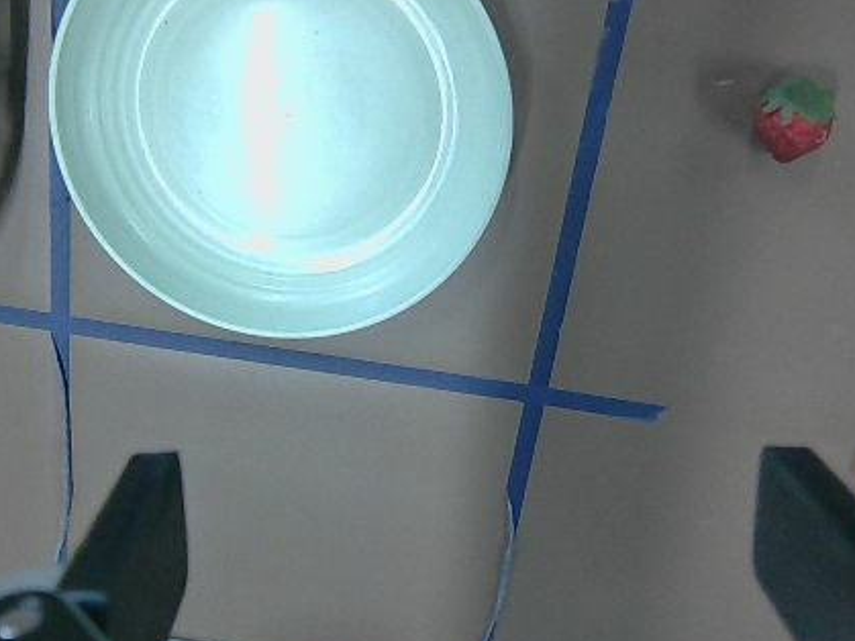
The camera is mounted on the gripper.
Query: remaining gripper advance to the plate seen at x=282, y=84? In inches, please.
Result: ~10.5 in.
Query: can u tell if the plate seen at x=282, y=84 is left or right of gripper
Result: Left.
